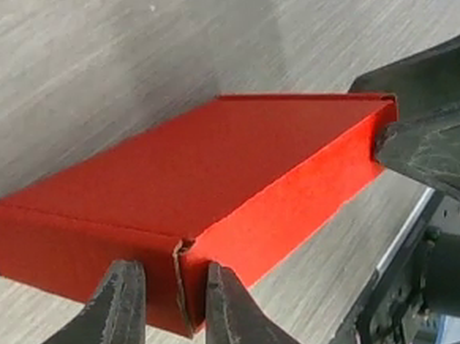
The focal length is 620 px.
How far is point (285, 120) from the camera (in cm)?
21.9
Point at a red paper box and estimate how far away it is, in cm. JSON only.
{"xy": [233, 182], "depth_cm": 16.9}
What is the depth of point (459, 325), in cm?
49.1
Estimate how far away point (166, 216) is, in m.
0.155
